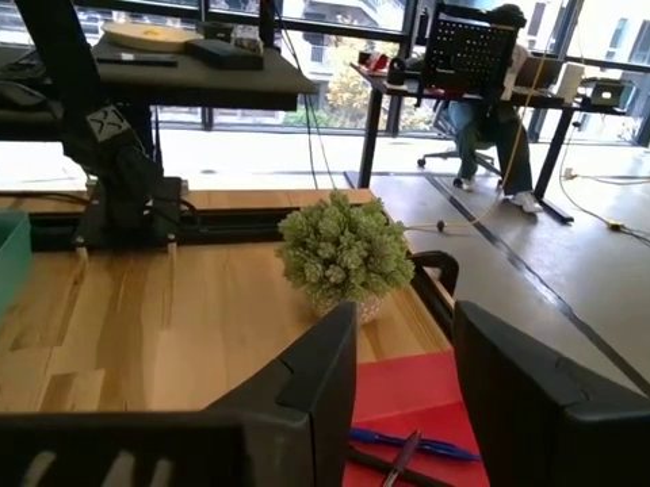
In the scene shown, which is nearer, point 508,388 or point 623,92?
point 508,388

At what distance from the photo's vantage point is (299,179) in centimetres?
293.6

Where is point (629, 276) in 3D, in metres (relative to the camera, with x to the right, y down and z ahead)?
(1.729, 0.189, 2.327)

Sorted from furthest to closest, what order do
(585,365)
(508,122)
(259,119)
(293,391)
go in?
(259,119), (508,122), (585,365), (293,391)

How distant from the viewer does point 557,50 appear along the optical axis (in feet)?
11.790

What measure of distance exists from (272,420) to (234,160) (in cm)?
315.9

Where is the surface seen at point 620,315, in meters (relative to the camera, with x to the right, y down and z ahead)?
(1.446, 0.355, 2.003)

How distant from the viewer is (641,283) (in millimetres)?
2280

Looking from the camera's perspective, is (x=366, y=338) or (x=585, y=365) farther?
(x=585, y=365)

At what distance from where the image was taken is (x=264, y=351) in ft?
1.554

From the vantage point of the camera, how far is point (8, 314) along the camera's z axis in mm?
491

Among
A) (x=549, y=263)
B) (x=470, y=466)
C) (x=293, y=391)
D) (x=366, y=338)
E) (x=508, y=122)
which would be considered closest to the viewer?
(x=293, y=391)

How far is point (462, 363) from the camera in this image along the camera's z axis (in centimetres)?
9.4

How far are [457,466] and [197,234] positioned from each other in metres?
0.452

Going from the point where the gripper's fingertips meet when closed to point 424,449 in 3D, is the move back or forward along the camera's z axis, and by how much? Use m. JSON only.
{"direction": "forward", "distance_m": 0.269}

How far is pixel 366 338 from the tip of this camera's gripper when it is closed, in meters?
0.405

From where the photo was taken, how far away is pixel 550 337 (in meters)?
1.831

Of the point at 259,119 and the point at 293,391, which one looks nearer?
the point at 293,391

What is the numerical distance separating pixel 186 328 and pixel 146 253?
0.164 m

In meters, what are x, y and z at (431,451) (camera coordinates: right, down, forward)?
(0.093, 0.182, 0.375)

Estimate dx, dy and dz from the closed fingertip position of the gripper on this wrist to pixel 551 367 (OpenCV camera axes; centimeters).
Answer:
(1.6, 0.1, -4.0)

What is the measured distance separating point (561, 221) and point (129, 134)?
3000mm

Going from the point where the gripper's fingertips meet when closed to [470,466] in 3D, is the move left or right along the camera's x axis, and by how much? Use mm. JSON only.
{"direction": "right", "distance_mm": 106}

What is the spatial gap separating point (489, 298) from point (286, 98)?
1497 mm

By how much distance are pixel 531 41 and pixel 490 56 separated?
1732 millimetres

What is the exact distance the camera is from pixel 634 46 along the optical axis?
12.870 feet

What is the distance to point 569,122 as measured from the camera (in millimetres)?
2857
